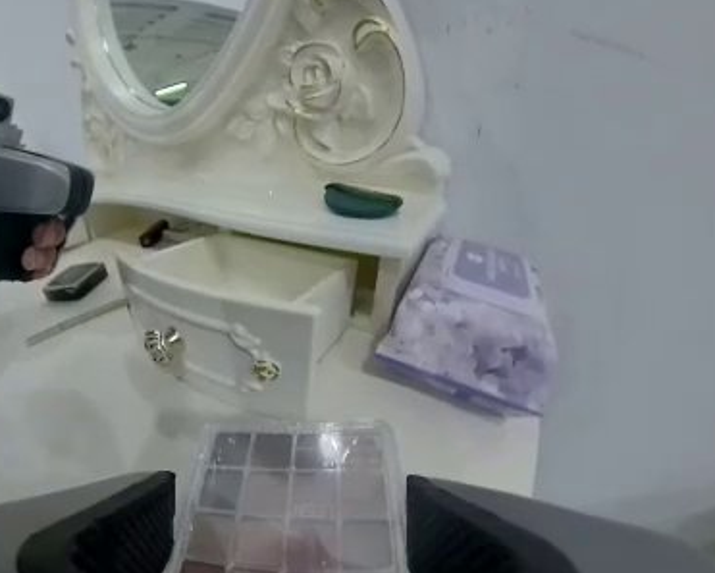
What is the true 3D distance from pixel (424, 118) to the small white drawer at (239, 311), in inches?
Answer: 10.0 inches
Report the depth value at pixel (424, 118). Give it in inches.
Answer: 10.8 inches
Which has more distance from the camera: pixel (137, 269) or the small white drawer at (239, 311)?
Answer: Pixel (137, 269)
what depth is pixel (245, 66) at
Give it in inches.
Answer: 10.5 inches
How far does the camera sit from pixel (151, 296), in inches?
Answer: 5.9 inches
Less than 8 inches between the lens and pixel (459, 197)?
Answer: No
